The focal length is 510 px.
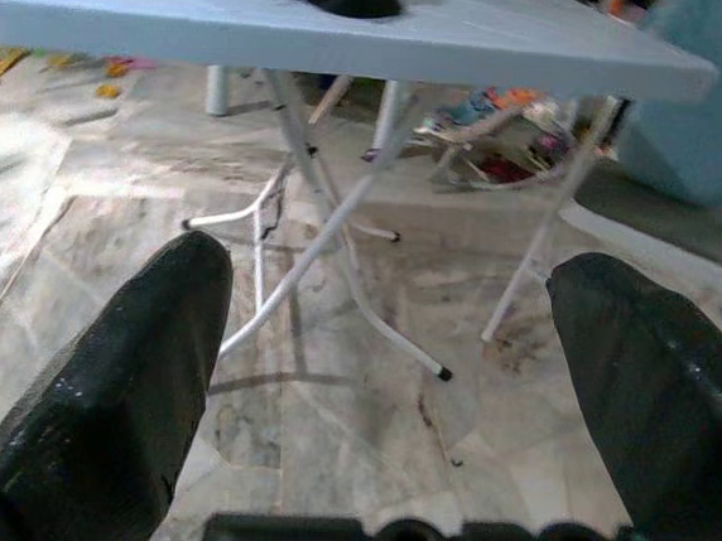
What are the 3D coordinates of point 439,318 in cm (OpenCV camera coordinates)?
(18.9, 11.7, 125.8)

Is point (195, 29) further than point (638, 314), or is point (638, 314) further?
point (195, 29)

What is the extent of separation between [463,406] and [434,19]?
755mm

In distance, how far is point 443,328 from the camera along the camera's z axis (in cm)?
123.4

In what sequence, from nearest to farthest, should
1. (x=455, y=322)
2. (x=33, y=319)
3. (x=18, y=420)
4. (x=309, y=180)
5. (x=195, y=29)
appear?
(x=18, y=420) < (x=195, y=29) < (x=309, y=180) < (x=33, y=319) < (x=455, y=322)

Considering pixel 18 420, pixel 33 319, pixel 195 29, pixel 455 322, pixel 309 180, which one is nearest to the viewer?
pixel 18 420

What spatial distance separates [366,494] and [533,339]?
0.585 m

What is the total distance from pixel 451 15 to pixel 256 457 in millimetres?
763

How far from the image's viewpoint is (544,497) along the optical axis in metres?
0.956

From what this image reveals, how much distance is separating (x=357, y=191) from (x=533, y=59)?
0.348 m

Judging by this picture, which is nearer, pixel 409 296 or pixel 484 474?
pixel 484 474

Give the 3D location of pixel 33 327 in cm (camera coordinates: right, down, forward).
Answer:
(-67.3, 11.7, 104.6)

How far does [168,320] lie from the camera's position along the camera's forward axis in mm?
71

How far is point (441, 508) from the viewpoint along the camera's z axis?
0.906 meters

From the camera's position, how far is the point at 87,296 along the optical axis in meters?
1.128

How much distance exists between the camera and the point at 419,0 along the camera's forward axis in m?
0.662

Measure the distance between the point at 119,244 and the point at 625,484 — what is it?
1.357 m

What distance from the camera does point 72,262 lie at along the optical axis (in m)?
1.203

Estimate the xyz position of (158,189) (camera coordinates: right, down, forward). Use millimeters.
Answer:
(-585, -232, 1475)

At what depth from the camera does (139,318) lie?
6.8 centimetres

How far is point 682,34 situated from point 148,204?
1.298 metres

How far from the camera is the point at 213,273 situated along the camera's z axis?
0.088 meters

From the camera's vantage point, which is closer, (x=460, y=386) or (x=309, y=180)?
(x=309, y=180)
